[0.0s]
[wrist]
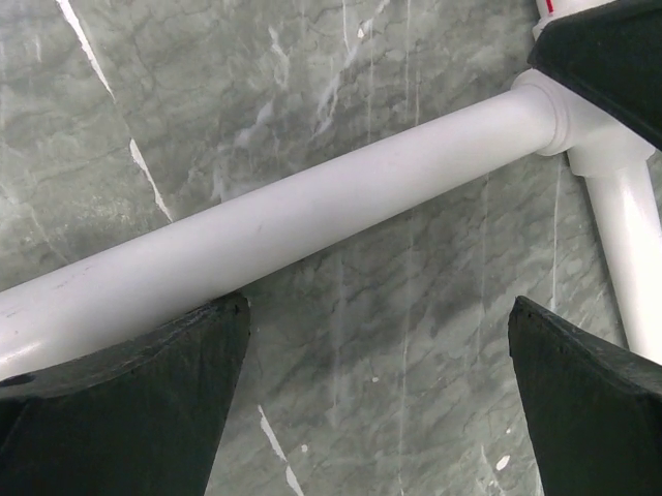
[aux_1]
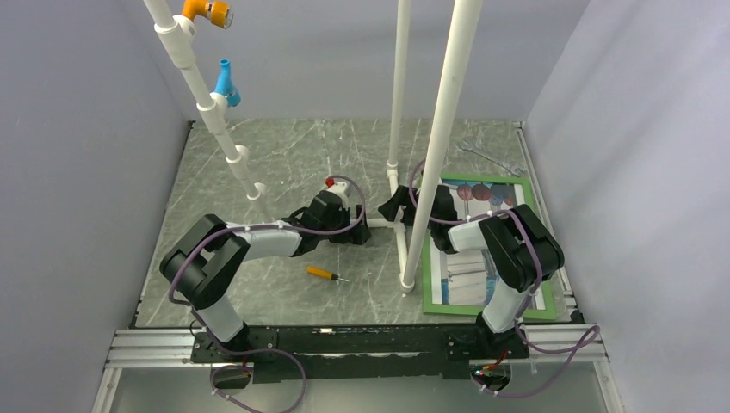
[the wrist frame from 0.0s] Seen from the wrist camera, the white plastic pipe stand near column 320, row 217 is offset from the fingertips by 16 mm to the left.
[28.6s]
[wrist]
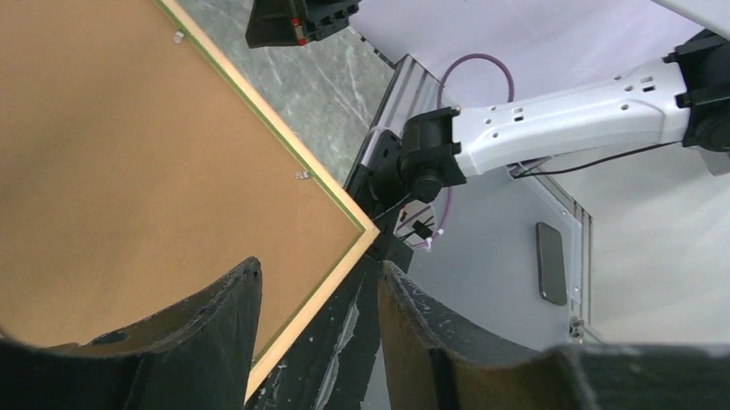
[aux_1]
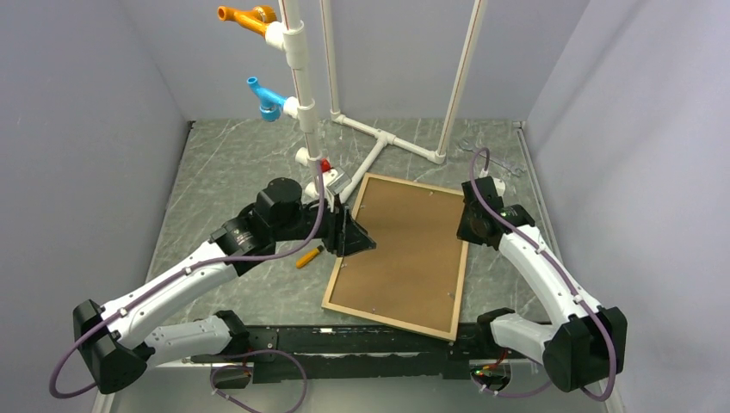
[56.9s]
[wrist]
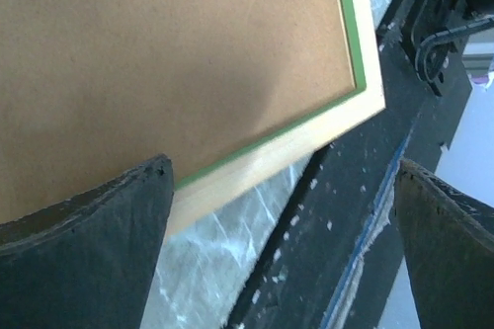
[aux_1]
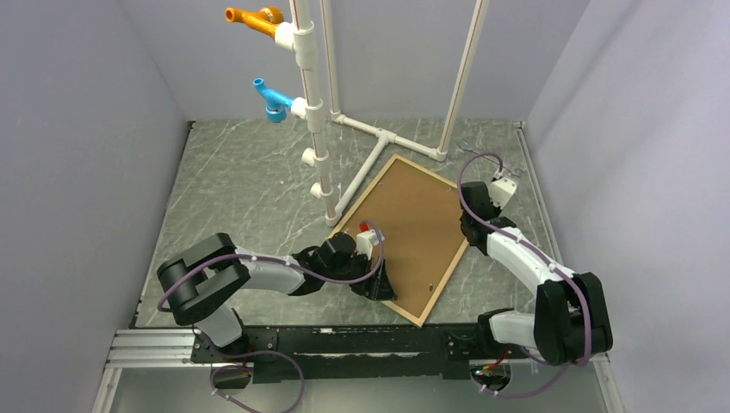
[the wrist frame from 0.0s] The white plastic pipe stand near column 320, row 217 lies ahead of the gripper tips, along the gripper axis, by 10 mm.
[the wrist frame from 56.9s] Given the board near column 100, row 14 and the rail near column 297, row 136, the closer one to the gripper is the rail.
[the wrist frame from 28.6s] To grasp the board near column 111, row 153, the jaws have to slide left.
